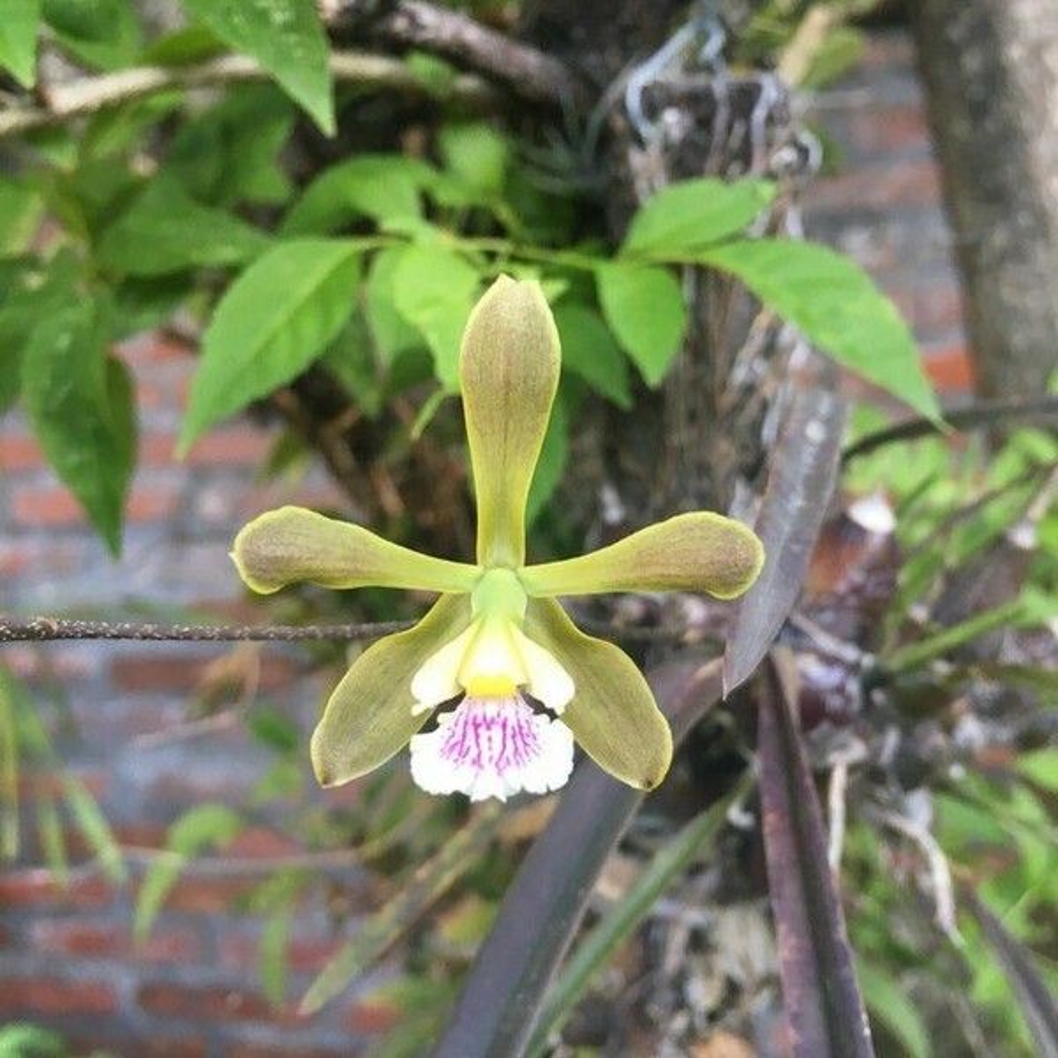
Q1. Is the green petal at pixel column 508, row 406's width under 20mm? (Y/N)
A1. Y

Q2. Planning a pinch grasp on the orchid flower at pixel column 498, row 605: how wide is it?
A2. 56mm

Q3. Of the orchid flower at pixel column 498, row 605 and the blurred green leaf at pixel column 630, row 916, which has the smaller depth?
A3. The orchid flower

Q4. Need to know how long the green petal at pixel column 508, row 406 is before moving on.
A4. 31mm

